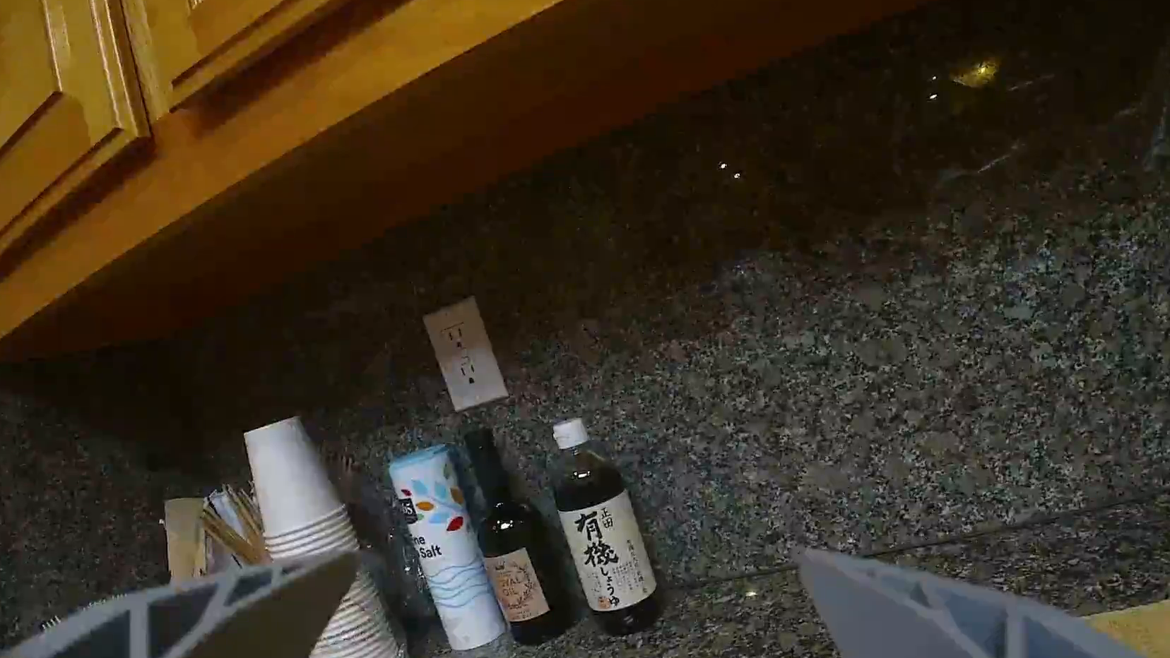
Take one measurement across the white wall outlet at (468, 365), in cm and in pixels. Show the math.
Physical span ≈ 11.0 cm
Edge pixels: (447, 305), (481, 402)
Span in the image = √((481 - 447)² + (402 - 305)²) = 103 px
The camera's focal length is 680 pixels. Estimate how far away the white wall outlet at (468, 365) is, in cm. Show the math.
Depth = focal length × physical span / span in the image = 680 × 11.0 / 103 = 72.6 cm
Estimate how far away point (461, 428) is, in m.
0.754
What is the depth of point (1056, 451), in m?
0.552
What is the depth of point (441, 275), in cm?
73.0
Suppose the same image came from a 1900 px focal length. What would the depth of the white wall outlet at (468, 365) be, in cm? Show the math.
Depth = focal length × physical span / span in the image = 1900 × 11.0 / 103 = 202.9 cm
